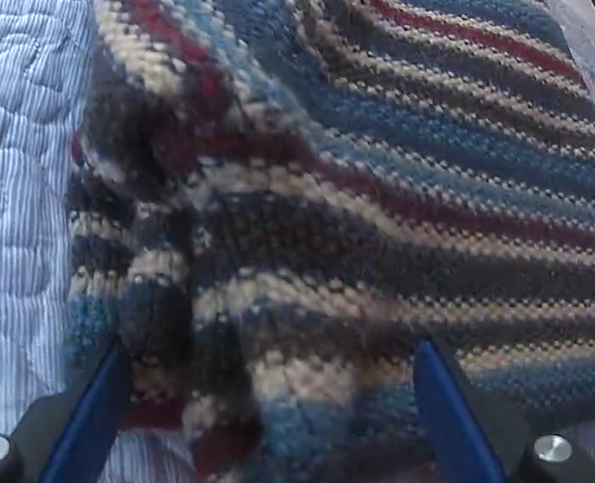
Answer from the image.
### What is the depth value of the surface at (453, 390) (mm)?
99

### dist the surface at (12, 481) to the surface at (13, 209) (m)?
0.088

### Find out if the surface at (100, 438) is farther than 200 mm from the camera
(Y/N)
N

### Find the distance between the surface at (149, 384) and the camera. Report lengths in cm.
12.2

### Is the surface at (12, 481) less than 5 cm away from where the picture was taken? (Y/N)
N

